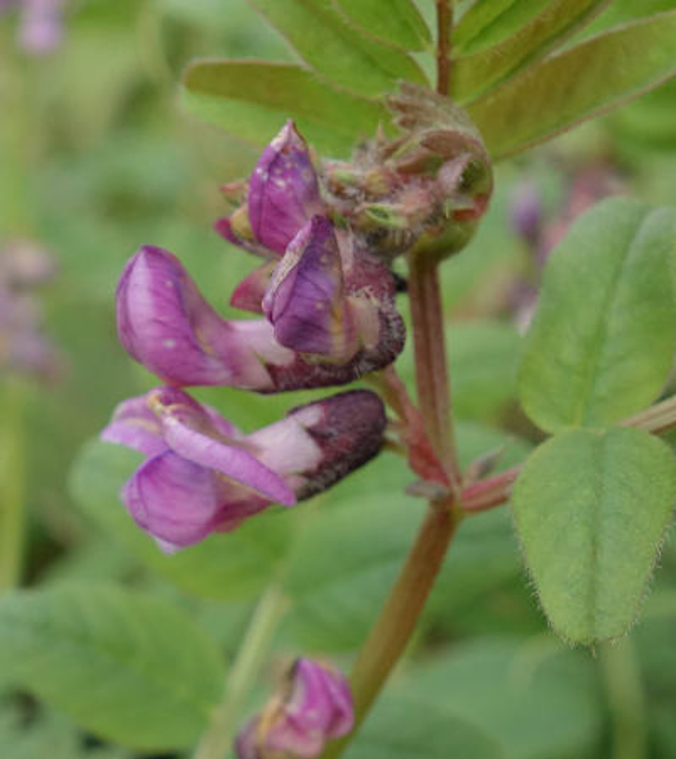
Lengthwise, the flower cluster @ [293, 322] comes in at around 1.0 in.
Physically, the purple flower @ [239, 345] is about 0.5 in in length.
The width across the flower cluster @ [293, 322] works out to 0.5 in.
